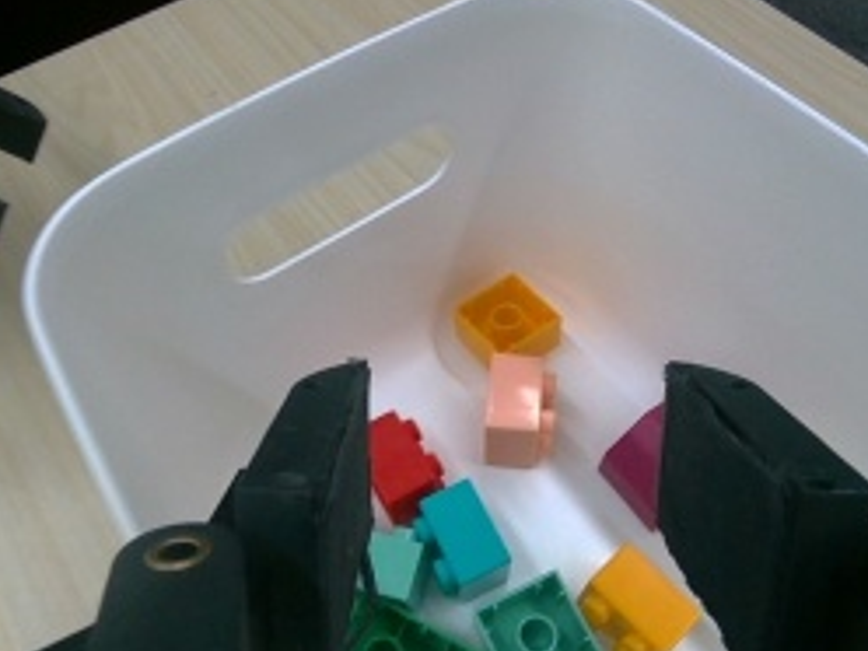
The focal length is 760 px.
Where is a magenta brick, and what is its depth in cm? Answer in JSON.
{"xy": [638, 460], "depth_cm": 27.2}
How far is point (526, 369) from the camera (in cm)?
28.3
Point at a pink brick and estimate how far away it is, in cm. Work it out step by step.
Position in the image: (516, 411)
Edges: (519, 355), (519, 467)
Size in pixels = 467 - 355 = 112 px
Actual size: about 4.3 cm
Distance from the camera = focal length * actual size / size in pixels = 760 * 4.3 / 112 = 29.2 cm
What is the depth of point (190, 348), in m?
0.237
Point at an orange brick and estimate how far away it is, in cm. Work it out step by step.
Position in the image: (509, 320)
Edges: (476, 357), (537, 295)
Size in pixels = sqrt((537 - 476)^2 + (357 - 295)^2) = 87 px
Actual size: about 3.6 cm
Distance from the camera = focal length * actual size / size in pixels = 760 * 3.6 / 87 = 31.4 cm
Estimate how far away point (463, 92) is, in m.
0.237
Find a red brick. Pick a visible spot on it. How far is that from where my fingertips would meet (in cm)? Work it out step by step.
Where the fingertips would meet: pixel (510, 414), depth: about 11.2 cm
Red brick: pixel (404, 467), depth: about 26.0 cm
Forward = object depth - fingertip depth = 26.0 - 11.2 = 14.8 cm
Right of the fingertips: about -2.5 cm
Down from the fingertips: about 2.7 cm
Total distance = sqrt(forward^2 + right^2 + down^2) = sqrt(14.8^2 + (-2.5)^2 + 2.7^2) = 15.3 cm
